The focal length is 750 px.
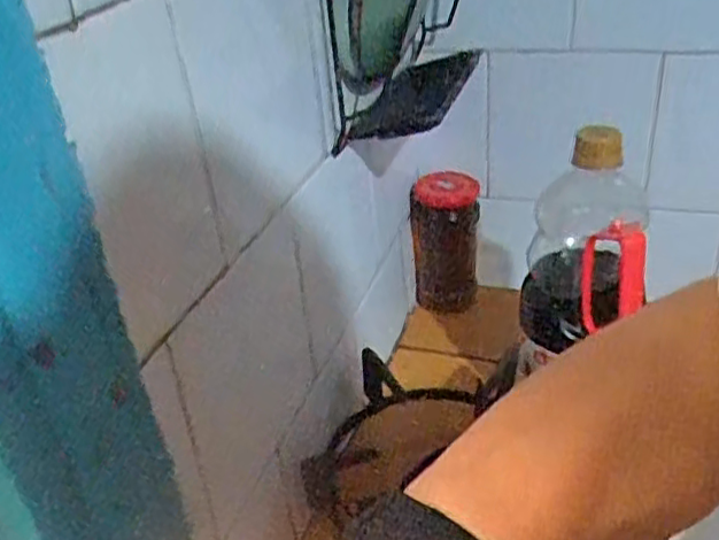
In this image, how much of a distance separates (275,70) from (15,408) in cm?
31.4

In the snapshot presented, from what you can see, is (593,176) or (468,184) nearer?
(593,176)

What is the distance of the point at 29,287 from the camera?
278 mm

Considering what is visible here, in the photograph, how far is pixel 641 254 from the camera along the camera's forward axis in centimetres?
59.5

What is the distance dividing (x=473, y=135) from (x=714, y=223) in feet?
0.910

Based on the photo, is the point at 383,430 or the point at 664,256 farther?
the point at 664,256

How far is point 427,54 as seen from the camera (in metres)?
0.755

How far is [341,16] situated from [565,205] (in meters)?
0.264

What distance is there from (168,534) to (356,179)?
325 mm

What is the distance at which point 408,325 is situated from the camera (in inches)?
30.96

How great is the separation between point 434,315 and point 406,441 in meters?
0.167

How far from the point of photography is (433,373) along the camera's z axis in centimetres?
75.8

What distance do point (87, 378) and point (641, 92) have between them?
1.452ft

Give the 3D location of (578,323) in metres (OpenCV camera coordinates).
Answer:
(0.173, 0.042, 0.590)

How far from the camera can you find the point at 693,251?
2.868 feet

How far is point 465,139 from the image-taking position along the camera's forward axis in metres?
0.808

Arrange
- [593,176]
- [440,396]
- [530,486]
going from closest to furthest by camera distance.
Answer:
[530,486] < [593,176] < [440,396]

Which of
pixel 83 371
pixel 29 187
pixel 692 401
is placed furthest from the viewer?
pixel 83 371

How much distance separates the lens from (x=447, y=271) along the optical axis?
783 mm

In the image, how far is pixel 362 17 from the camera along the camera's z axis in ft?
1.569

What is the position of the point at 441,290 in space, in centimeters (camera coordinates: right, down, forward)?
(8.7, 2.1, 79.0)

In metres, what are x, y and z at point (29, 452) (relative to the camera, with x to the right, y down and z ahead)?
(-0.131, 0.072, 0.297)

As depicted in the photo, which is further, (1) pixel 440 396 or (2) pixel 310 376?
(1) pixel 440 396
